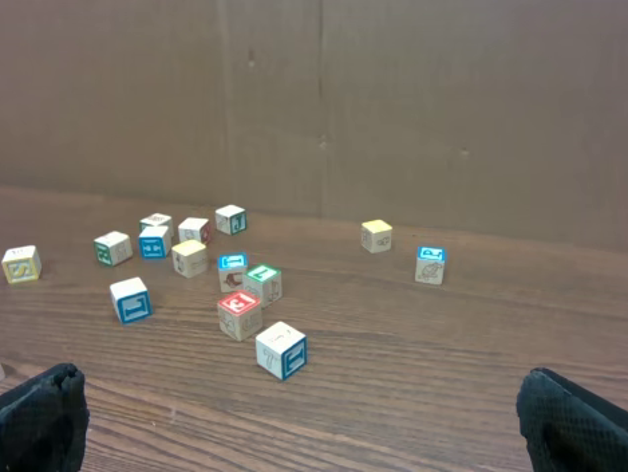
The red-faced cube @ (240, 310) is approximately 37 millimeters in width.
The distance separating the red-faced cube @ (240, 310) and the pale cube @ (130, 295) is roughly 114 millimeters.
